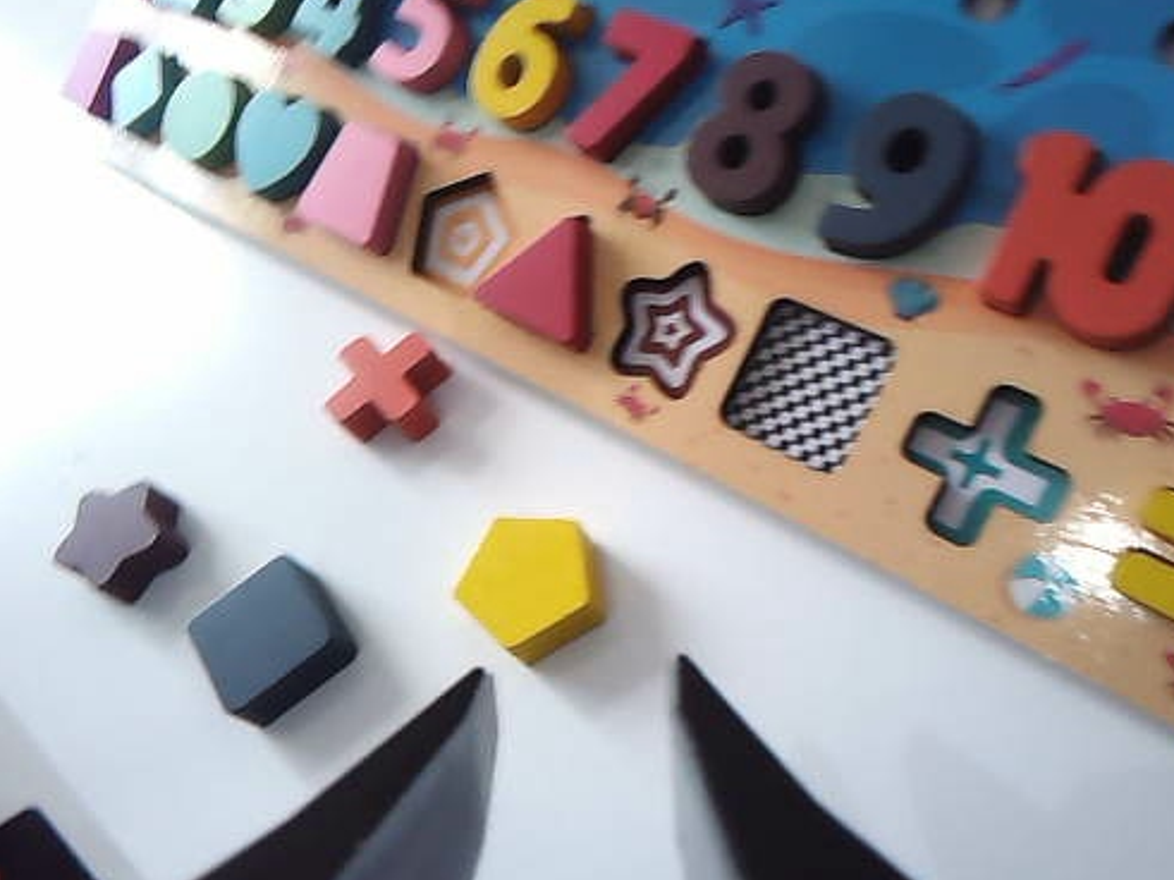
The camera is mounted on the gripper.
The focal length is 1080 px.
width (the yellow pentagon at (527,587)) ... 0.031m
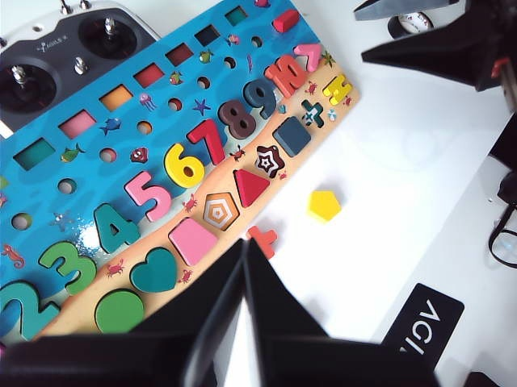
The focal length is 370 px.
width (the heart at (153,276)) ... 0.034m
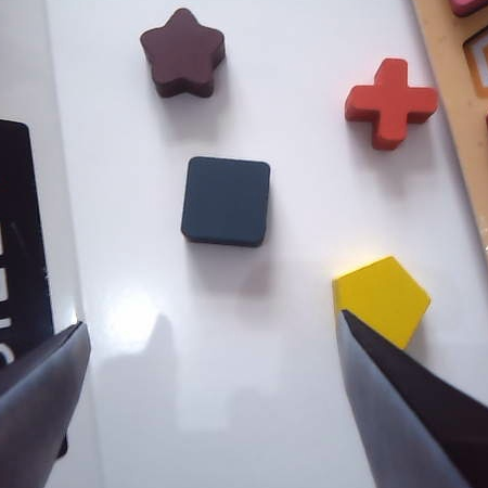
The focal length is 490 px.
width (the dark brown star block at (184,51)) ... 0.031m
